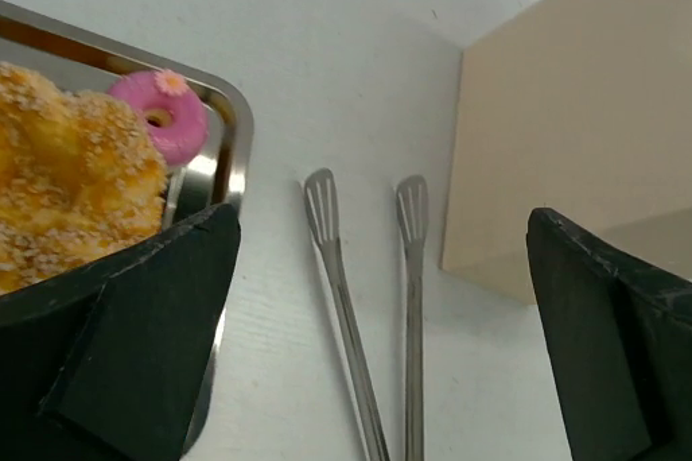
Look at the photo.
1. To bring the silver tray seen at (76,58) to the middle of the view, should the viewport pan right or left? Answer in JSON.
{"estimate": "left"}
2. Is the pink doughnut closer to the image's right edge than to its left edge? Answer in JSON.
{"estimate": "no"}
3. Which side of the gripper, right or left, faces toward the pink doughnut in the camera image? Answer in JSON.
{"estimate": "left"}
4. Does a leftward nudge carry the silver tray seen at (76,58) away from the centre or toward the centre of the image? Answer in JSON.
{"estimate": "away from the centre"}
